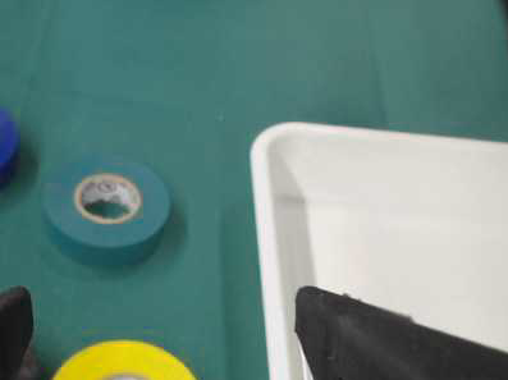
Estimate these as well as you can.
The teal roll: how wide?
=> 69 millimetres or so.
